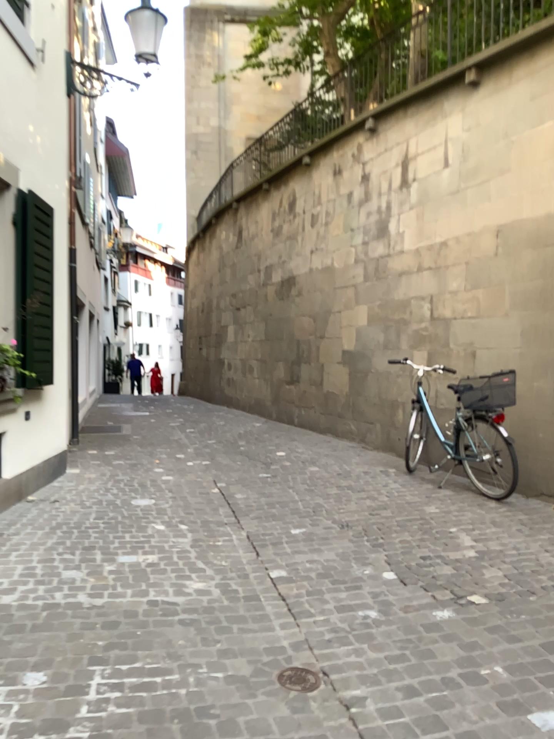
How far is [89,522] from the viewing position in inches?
163

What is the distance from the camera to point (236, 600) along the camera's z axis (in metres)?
3.07

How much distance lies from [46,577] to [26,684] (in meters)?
1.02

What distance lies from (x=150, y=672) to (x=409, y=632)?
116cm

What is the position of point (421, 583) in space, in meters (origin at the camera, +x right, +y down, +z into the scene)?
(0.78, 1.20, 3.27)

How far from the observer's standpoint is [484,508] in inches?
182

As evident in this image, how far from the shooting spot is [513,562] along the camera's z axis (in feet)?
11.6

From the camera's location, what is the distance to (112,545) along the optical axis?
12.2 ft

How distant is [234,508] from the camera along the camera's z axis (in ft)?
15.6

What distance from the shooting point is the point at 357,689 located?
230cm

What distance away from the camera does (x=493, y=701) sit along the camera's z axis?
87.0 inches

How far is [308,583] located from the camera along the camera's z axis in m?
3.31

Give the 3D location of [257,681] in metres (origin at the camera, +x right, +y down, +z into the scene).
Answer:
(-0.07, 1.23, 2.33)

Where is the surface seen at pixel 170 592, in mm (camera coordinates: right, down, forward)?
(-542, 1181, 3111)
